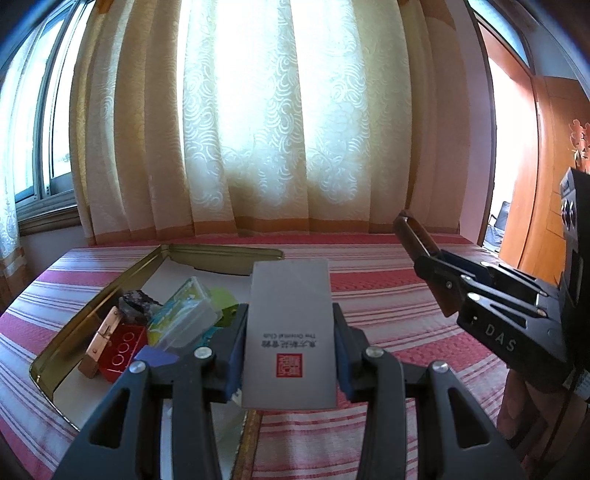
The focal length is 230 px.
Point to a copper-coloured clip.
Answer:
(101, 339)

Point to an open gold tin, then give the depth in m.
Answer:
(229, 258), 0.318 m

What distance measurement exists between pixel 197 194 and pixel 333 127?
1.021 feet

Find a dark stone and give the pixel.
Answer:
[138,306]

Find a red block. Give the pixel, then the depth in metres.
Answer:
[123, 350], 0.150 metres

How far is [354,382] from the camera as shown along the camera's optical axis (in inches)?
2.67

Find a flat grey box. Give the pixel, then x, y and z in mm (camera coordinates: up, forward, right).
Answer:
[290, 314], at (-28, 101, 1)

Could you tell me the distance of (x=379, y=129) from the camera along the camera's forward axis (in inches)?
17.30

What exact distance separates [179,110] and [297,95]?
23.3 cm

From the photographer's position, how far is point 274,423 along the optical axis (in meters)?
0.14

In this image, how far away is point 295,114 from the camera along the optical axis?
1.225ft

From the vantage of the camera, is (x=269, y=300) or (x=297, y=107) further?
(x=297, y=107)

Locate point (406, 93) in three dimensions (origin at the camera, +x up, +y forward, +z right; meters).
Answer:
(0.366, 0.372, 0.272)

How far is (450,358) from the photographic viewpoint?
0.18m

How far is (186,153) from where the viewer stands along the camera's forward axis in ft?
1.23

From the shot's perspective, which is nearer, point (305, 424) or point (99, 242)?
point (305, 424)

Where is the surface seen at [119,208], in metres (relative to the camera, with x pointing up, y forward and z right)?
(0.100, 0.398, -0.383)

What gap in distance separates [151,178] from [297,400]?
0.47m

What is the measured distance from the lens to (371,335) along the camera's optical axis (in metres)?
0.23

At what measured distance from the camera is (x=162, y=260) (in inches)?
12.38

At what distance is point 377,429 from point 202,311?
0.16 m

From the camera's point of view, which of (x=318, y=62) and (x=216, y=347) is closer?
(x=216, y=347)

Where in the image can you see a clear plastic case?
(184, 317)
